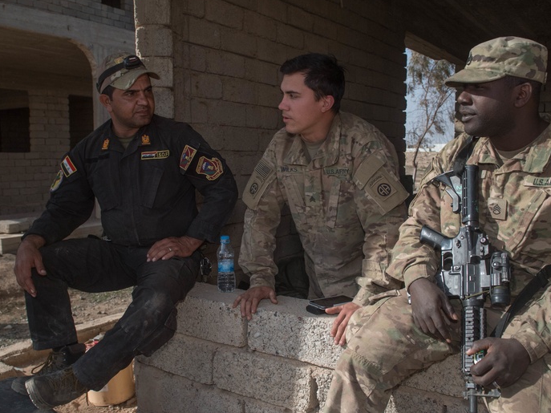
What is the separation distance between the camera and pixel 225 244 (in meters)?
3.24

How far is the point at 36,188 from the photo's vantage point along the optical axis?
1202 centimetres

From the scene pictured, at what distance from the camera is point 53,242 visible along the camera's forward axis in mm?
3231

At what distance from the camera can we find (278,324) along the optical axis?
8.76ft

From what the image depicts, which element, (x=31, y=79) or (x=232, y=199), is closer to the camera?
(x=232, y=199)

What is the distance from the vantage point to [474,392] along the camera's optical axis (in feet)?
6.22

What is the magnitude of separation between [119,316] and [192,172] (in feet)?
9.07

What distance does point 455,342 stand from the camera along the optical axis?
84.8 inches

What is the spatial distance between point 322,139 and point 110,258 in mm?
1341

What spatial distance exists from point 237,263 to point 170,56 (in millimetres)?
1424

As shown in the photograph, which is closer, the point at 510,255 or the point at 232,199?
the point at 510,255

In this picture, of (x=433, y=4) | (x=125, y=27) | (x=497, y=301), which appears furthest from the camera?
(x=125, y=27)

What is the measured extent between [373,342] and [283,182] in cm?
134

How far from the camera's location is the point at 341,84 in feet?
10.8

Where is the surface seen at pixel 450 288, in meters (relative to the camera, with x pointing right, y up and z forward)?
(0.63, -0.30, 2.13)

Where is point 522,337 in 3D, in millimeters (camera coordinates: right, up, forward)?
(784, -415, 1856)

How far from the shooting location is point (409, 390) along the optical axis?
2325 millimetres

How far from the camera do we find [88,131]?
15.7 m

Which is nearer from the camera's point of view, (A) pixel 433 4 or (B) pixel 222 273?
(B) pixel 222 273

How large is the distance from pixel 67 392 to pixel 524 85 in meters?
2.30

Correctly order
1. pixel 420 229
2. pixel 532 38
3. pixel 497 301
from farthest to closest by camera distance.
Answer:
pixel 532 38, pixel 420 229, pixel 497 301

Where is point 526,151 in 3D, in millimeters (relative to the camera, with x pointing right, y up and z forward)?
(936, 206, 2183)

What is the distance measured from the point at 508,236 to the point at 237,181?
7.09 feet
